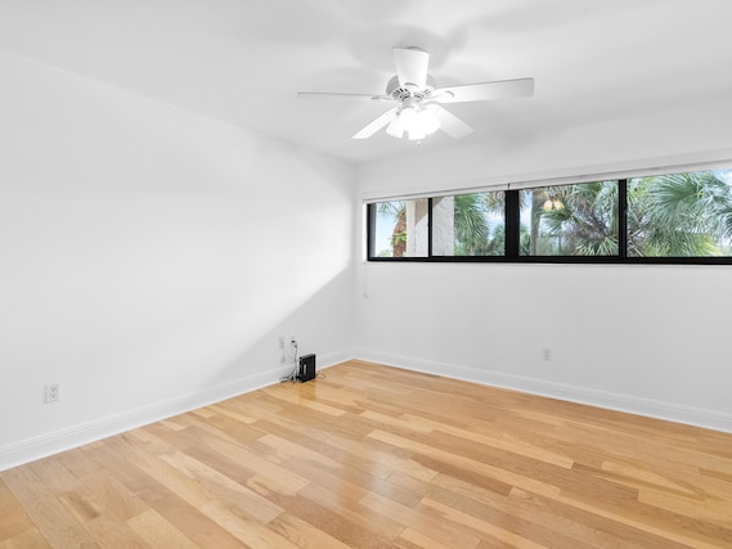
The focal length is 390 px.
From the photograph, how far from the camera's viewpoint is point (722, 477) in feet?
6.60

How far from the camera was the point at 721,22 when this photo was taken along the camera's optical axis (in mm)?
1786

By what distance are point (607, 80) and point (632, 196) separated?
1036mm

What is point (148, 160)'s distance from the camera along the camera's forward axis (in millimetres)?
2706

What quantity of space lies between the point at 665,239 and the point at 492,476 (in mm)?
2202

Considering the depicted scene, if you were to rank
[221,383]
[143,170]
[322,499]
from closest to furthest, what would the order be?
1. [322,499]
2. [143,170]
3. [221,383]

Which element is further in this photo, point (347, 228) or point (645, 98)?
point (347, 228)

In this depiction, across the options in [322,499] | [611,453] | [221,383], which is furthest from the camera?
[221,383]

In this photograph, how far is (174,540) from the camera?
62.6 inches

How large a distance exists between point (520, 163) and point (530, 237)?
646 millimetres

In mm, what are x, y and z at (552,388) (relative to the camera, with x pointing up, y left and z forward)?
(-950, -1551, 3225)

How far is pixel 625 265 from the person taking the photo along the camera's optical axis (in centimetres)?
295

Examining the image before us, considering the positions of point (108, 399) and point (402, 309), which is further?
point (402, 309)

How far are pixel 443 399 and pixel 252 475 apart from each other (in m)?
1.64

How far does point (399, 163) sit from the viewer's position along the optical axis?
4.13m

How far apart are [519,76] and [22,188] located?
2.89 meters

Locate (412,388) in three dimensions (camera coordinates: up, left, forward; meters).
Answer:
(-1.00, -0.41, 3.42)

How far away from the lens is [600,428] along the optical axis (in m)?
2.60

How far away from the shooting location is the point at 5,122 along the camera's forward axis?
2141 millimetres

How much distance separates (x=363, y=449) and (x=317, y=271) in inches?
80.6

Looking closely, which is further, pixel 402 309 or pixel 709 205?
pixel 402 309

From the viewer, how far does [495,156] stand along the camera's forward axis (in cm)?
351

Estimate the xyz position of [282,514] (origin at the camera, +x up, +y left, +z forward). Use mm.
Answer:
(-1068, 369, 1748)
